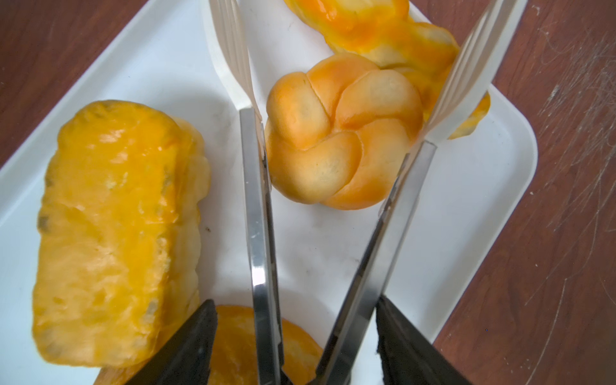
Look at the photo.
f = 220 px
To bring the tool in line with the knot roll at (x=344, y=133), nudge it right.
The approach depth from the fingertips to the knot roll at (x=344, y=133) is about 5.6 cm.
